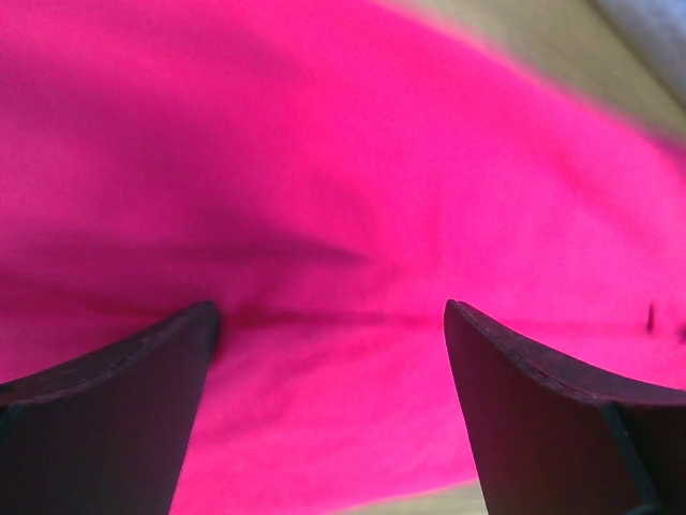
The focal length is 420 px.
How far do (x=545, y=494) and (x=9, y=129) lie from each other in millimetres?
149

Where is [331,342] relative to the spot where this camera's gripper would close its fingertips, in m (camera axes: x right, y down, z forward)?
(0.000, 0.017, 0.025)

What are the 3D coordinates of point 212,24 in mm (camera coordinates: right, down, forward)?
(-38, -67, 117)

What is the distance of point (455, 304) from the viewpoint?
0.472 feet

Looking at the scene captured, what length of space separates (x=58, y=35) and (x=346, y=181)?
9.1 centimetres

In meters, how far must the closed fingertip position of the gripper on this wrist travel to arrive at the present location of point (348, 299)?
0.022

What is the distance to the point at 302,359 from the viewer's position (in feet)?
0.563

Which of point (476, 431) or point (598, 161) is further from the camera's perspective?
point (598, 161)

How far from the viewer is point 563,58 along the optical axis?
180 millimetres

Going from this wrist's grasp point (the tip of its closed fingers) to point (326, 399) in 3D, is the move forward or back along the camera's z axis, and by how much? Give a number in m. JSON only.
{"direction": "forward", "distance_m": 0.035}

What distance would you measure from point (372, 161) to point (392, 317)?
0.224ft

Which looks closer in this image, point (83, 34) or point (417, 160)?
point (83, 34)

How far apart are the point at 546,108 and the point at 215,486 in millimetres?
216

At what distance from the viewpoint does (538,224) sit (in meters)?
0.206

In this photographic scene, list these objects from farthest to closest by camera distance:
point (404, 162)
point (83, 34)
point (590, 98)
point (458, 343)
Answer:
point (590, 98), point (404, 162), point (458, 343), point (83, 34)

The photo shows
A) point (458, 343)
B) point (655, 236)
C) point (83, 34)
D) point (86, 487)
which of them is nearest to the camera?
point (86, 487)

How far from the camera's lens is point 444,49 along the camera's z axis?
0.152 m

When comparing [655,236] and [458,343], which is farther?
[655,236]

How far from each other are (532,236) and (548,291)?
0.133ft

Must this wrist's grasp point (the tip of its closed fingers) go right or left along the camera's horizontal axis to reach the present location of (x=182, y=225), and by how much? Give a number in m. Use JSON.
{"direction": "left", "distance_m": 0.046}

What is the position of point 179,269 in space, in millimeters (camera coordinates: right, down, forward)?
(-54, 2, 137)

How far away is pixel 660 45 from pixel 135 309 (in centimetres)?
25.2

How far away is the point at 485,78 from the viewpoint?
16.4cm

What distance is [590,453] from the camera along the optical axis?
64mm

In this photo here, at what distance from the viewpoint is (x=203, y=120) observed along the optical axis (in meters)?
0.125

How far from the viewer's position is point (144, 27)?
0.111 metres

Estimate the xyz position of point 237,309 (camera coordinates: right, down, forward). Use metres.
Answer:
(-0.039, 0.017, 0.151)
